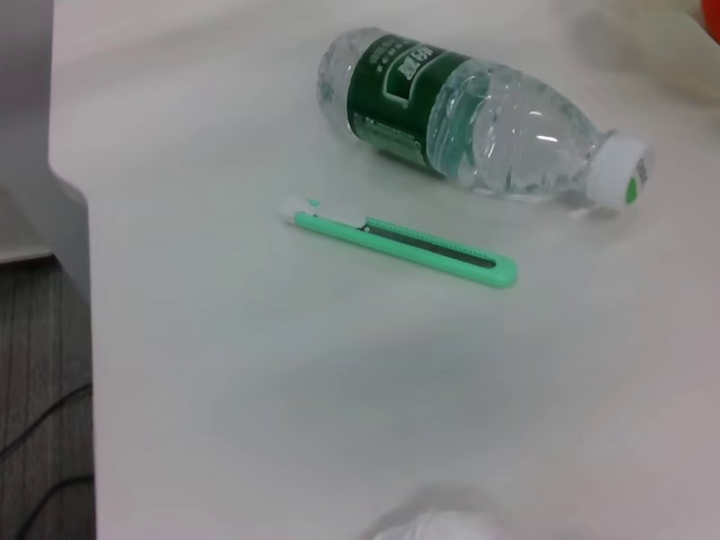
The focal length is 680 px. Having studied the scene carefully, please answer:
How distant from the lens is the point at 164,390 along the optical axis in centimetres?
30.2

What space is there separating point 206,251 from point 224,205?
0.036 metres

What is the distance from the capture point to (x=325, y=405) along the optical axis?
28.5 centimetres

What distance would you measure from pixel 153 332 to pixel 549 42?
0.309 m

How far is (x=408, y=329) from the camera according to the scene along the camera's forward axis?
1.003 feet

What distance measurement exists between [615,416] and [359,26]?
0.347m

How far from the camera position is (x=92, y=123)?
1.507ft

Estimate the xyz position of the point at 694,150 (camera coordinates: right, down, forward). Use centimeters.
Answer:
(17.1, -6.3, 35.9)

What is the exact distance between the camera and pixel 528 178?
32.6 centimetres

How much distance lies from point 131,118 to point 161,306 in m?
0.178

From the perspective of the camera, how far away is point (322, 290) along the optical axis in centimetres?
32.9

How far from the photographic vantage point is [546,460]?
256 mm

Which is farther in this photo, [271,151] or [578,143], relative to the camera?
[271,151]

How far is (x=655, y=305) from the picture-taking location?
296mm

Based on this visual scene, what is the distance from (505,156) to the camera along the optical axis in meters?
0.325

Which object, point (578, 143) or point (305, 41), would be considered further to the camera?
point (305, 41)

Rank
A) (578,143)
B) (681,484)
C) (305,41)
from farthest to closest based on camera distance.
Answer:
(305,41) → (578,143) → (681,484)

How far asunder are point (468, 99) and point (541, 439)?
0.531 ft

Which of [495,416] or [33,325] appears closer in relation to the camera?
[495,416]

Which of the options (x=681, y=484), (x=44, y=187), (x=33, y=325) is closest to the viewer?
(x=681, y=484)

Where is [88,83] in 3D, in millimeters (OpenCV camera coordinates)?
(-201, -136, 496)

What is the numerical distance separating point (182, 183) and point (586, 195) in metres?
0.227

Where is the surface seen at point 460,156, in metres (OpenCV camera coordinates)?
(0.046, -0.056, 0.334)
